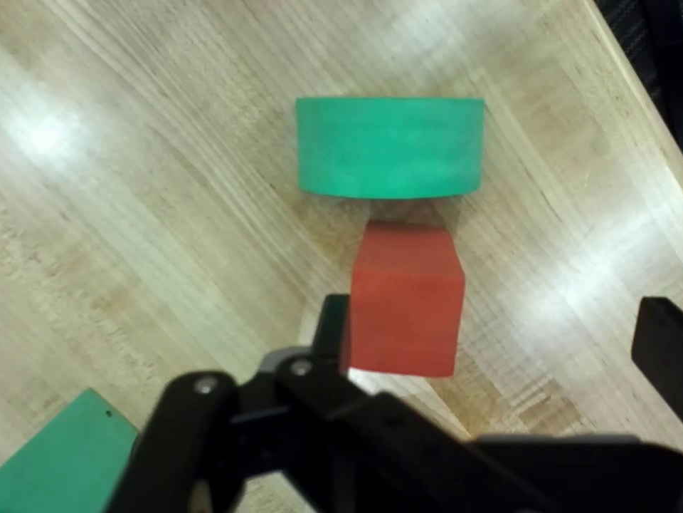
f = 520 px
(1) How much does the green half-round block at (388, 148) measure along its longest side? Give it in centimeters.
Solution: 7.6 cm
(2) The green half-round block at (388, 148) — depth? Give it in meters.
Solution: 0.195 m
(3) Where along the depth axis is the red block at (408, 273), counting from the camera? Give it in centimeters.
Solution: 16.9 cm
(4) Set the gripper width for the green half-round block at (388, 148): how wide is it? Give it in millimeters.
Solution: 37 mm
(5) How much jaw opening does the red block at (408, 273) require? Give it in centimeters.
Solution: 3.6 cm
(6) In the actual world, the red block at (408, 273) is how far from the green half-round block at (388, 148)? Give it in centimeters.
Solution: 5.3 cm
